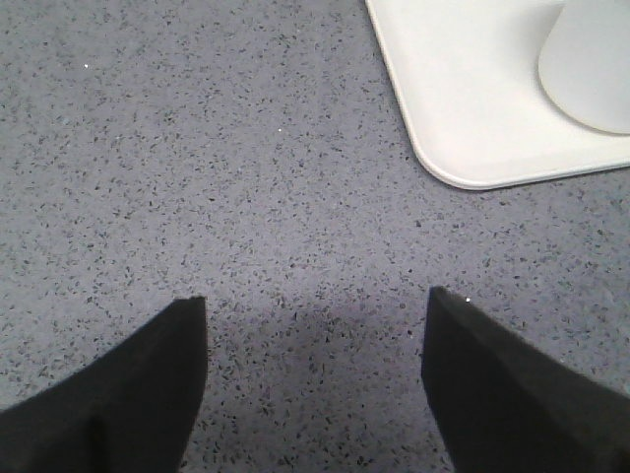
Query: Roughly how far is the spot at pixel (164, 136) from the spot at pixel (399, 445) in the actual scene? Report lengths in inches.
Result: 8.2 inches
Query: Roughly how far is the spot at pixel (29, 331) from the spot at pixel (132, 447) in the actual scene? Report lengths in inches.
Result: 7.6 inches
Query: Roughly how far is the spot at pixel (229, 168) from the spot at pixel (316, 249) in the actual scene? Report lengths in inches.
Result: 2.8 inches
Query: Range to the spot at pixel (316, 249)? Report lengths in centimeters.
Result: 25.7 centimeters
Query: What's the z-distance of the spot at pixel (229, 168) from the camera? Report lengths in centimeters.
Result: 27.9 centimeters
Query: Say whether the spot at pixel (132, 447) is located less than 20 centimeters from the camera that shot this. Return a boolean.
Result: true
